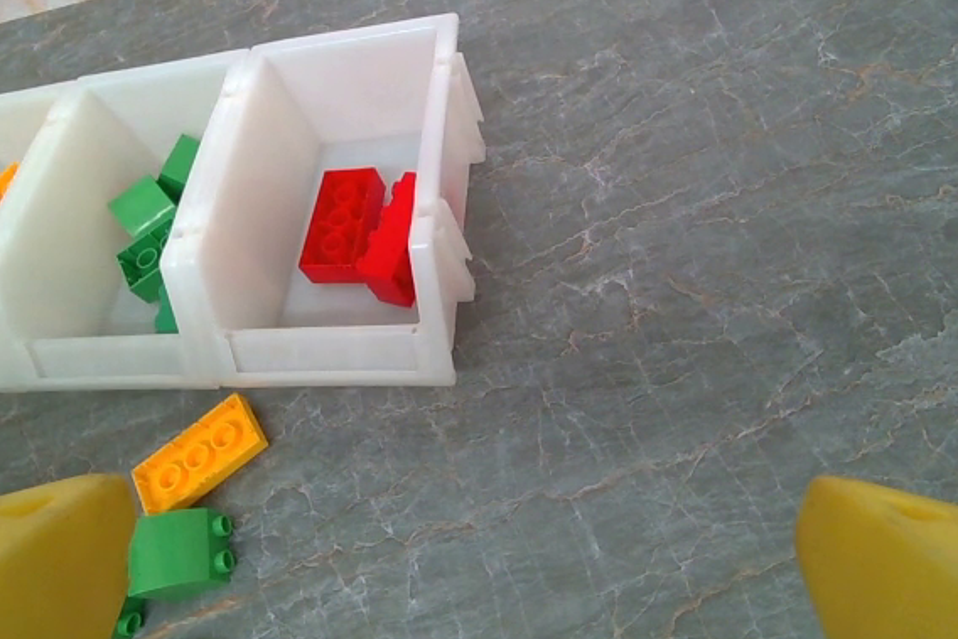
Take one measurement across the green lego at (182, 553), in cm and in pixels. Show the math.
Real size ≈ 3.8 cm
Opposite edges: (182, 510), (182, 597)
Apparent size = 597 - 510 = 87 px
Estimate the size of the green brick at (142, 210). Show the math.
Real size ≈ 3.0 cm
Opposite edges: (123, 225), (163, 194)
Apparent size = √((163 - 123)² + (225 - 194)²) = 51 px
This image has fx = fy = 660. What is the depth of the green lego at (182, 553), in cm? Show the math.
Depth = focal length × real size / apparent size = 660 × 3.8 / 87 = 28.8 cm
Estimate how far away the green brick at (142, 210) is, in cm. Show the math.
Depth = focal length × real size / apparent size = 660 × 3.0 / 51 = 38.8 cm
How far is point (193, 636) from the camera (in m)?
0.29
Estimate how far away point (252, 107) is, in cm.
34.5
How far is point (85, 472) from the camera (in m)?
0.35
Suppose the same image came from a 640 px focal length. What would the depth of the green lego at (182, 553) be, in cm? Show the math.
Depth = focal length × real size / apparent size = 640 × 3.8 / 87 = 28.0 cm
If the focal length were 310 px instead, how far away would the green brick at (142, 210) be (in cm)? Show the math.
Depth = focal length × real size / apparent size = 310 × 3.0 / 51 = 18.2 cm
